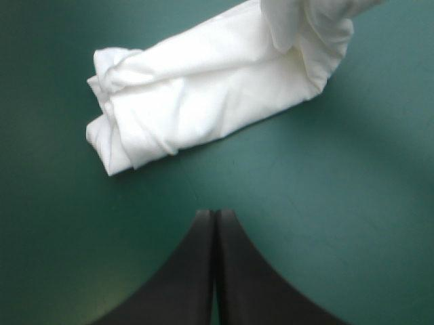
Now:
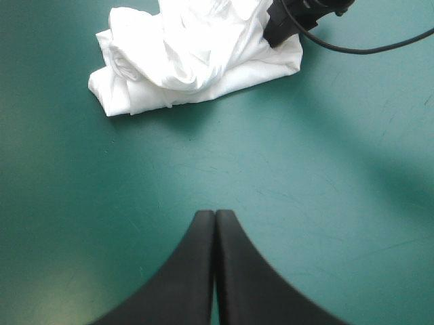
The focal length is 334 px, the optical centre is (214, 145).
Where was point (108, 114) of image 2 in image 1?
[109, 174]
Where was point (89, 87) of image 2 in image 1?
[88, 140]
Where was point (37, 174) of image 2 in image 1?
[45, 243]
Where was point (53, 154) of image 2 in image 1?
[58, 219]
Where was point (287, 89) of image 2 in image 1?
[308, 117]
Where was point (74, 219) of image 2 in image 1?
[87, 290]
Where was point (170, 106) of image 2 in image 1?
[176, 153]
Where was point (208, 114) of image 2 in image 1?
[219, 157]
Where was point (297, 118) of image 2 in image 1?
[322, 151]
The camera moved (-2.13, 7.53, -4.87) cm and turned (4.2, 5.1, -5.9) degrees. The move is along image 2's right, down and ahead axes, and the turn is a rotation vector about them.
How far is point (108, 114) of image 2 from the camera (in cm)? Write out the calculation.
Same point in image 1: (109, 174)
Lens distortion: small
Without the rotation = (109, 174) rotated by (-4.2, -5.1, 5.9) degrees = (70, 187)
Shift in y = 187 - 114 = 73 px
Pixels from centre = 187 - 145 = 42 px
Depth = (focal length * move down - pixels from centre * move ahead) / shift = (334 * 7.53 - 42 * (-4.87)) / 73 = (2515.02 - (-204.54)) / 73 = 2719.56 / 73 = 37.3 cm
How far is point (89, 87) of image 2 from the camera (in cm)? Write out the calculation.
Same point in image 1: (88, 140)
Lens distortion: small
Without the rotation = (88, 140) rotated by (-4.2, -5.1, 5.9) degrees = (53, 150)
Shift in y = 150 - 87 = 63 px
Pixels from centre = 150 - 145 = 5 px
Depth = (focal length * move down - pixels from centre * move ahead) / shift = (334 * 7.53 - 5 * (-4.87)) / 63 = (2515.02 - (-24.35)) / 63 = 2539.37 / 63 = 40.3 cm
